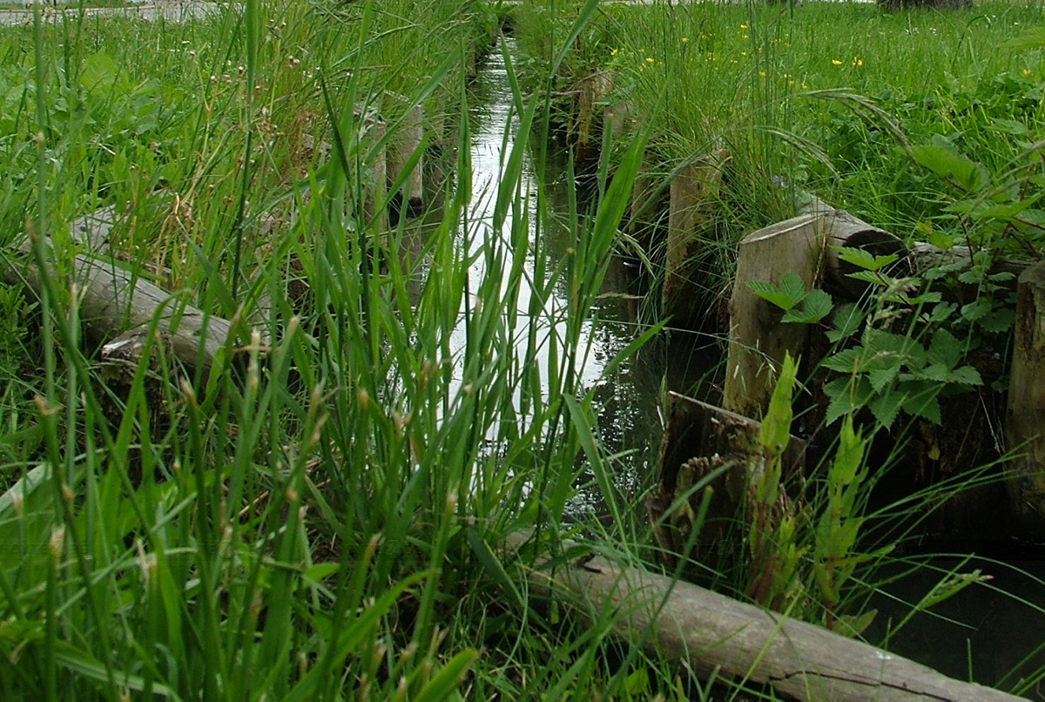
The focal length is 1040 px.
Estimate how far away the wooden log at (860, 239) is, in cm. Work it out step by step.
Edge pixels: (797, 201), (907, 253)
Physical size ≈ 32.8 cm
Size in the image = √((907 − 797)² + (253 − 201)²) = 122 px
Distance from the camera = focal length × physical size ÷ size in the image = 1040 × 32.8 ÷ 122 = 279.6 cm
